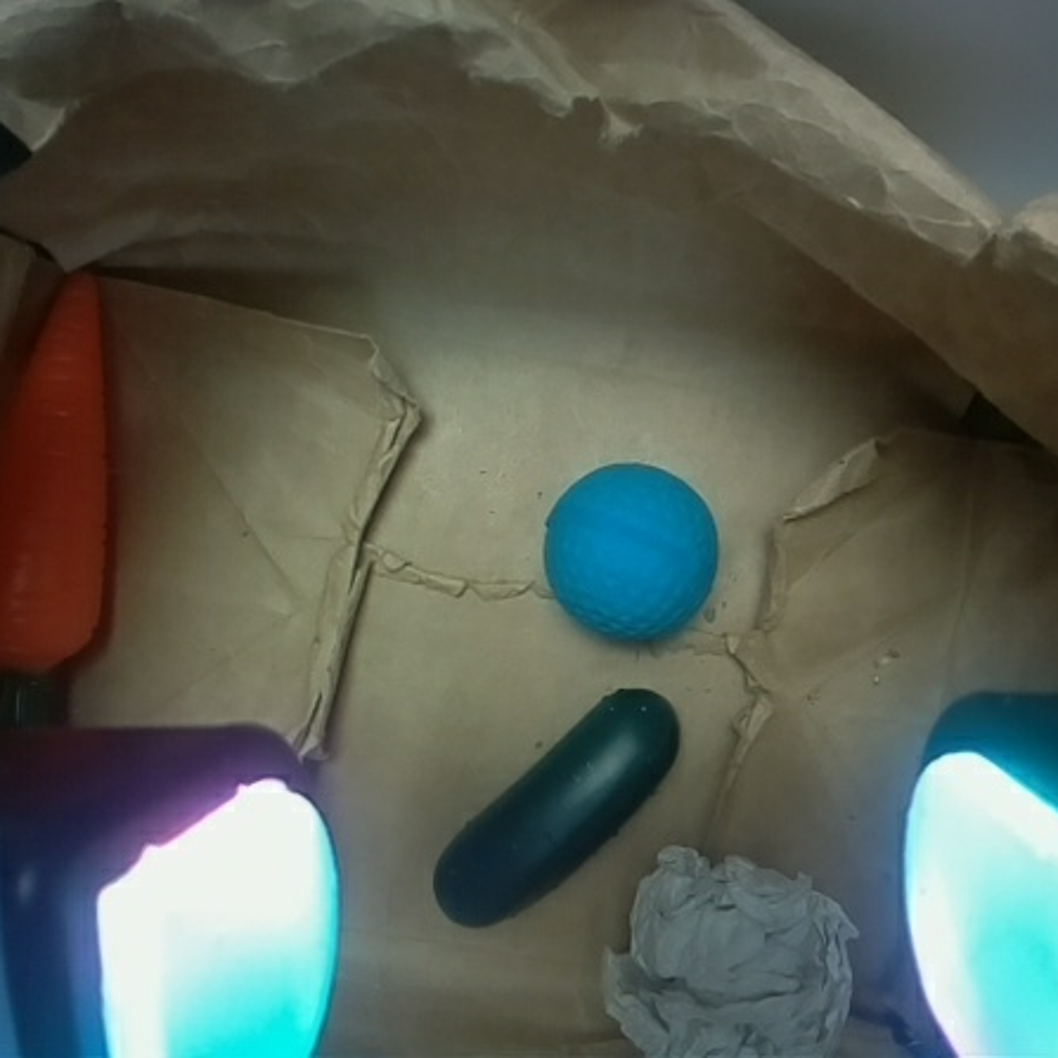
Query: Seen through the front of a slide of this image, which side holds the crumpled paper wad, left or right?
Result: right
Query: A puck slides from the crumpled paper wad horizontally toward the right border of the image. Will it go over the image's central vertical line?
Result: no
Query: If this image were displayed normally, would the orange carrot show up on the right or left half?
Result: left
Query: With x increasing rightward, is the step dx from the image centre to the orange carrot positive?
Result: no
